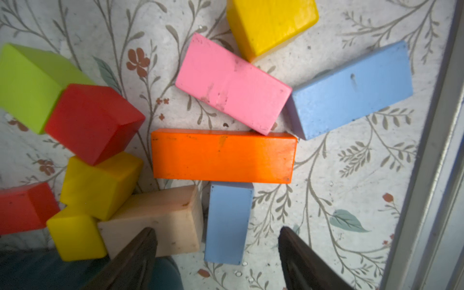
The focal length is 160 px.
Within 20 mm, is the end effector aimed at the tan block? (Y/N)
Answer:
N
Is the closest approach of the TCP's axis to the shorter blue bar located at (228, 220) within 20 mm? (Y/N)
Answer:
Y
How much do the fingers need to go left or right to get in line with the pink bar located at (231, 84)? [mm] Roughly is fine.
Answer:
Right: 6 mm
am I lined up on the orange bar located at (223, 155) to within 50 mm
(Y/N)
Answer:
Y
What is the forward (approach-axis) distance from the jaw tips to the pink bar located at (231, 84)? [mm] Roughly is fine.
Answer:
33 mm
Along the approach direction, how far must the gripper still advance to reach the orange bar located at (223, 155)? [mm] Roughly is fine.
Answer:
25 mm
